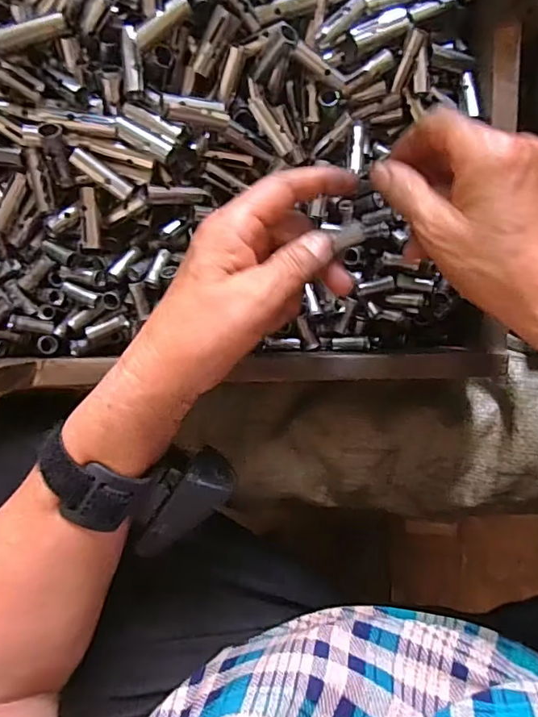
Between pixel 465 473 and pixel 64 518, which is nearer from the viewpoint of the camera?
pixel 64 518

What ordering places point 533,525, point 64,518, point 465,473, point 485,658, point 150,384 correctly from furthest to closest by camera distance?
point 533,525
point 465,473
point 485,658
point 64,518
point 150,384

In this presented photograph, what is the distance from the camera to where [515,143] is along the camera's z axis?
229 millimetres

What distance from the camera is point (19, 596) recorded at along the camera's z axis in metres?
0.278

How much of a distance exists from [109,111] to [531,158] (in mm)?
232

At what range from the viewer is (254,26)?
297mm

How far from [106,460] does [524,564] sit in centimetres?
77.6

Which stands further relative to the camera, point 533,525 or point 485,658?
point 533,525

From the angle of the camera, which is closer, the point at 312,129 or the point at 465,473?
the point at 312,129

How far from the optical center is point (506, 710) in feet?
0.897

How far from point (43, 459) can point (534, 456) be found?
313mm

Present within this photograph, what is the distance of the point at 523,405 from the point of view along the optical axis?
362mm

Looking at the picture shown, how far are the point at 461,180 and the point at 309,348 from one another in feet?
0.502

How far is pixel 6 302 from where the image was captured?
32.8 centimetres

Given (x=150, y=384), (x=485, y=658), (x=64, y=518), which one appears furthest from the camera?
(x=485, y=658)

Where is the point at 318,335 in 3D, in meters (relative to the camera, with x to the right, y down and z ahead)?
(0.035, -0.016, 0.355)

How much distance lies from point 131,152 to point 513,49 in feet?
0.801

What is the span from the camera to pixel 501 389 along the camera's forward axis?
0.378 metres

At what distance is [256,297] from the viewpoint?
24.5 centimetres

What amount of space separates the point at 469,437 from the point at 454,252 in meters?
0.185

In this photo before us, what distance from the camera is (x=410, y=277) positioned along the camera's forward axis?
340 millimetres

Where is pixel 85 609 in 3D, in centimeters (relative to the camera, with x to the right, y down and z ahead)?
(-10.1, 13.9, 30.6)

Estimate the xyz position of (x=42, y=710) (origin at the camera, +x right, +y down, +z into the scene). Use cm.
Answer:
(-12.7, 19.8, 31.6)
